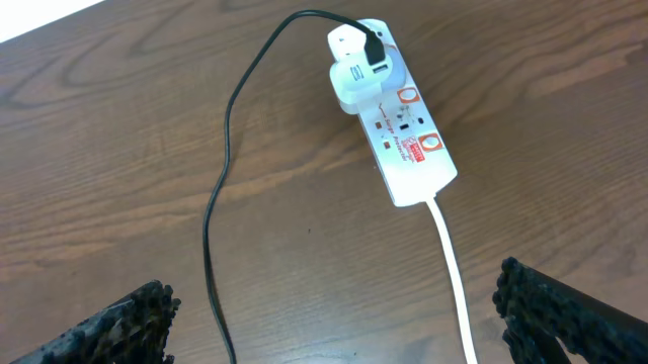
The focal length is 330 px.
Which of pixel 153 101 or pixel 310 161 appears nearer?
pixel 310 161

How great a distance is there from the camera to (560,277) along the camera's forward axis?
288 mm

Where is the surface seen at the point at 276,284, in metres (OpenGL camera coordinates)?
(-0.044, -0.104, -0.327)

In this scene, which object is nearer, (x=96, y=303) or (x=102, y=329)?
(x=102, y=329)

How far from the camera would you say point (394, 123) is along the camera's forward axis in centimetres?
32.4

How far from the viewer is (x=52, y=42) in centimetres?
45.9

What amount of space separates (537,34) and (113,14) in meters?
0.54

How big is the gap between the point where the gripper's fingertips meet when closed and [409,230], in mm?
241

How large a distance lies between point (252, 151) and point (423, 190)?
0.19 m

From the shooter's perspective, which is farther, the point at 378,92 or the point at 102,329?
the point at 378,92

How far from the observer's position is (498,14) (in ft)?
1.20

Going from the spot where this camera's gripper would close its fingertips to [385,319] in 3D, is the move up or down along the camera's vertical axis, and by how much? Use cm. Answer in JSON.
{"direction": "down", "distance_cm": 9.4}

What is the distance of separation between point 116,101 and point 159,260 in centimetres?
21.5

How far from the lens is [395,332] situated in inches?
11.78

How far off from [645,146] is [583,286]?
14.6 cm

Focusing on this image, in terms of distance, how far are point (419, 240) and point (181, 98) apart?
320 mm

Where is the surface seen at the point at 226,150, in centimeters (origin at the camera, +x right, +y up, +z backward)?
(-10.7, 3.4, -37.0)

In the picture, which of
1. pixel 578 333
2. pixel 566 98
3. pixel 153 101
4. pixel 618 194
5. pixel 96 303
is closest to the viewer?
pixel 578 333

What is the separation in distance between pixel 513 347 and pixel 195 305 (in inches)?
12.50

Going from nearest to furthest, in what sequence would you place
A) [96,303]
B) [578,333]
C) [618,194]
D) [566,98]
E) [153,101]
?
[578,333] → [618,194] → [566,98] → [96,303] → [153,101]

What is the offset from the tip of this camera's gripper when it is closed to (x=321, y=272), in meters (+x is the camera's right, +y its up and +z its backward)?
(0.001, -0.056, -0.228)

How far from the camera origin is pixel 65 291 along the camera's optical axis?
14.27 inches

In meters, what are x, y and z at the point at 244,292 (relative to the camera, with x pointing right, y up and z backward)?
(-0.077, -0.113, -0.330)

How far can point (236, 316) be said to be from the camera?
32.5 centimetres

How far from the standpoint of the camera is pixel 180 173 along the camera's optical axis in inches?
14.76

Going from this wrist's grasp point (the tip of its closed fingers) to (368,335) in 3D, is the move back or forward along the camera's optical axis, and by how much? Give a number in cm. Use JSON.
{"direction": "forward", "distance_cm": 20.7}

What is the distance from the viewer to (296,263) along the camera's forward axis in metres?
0.33
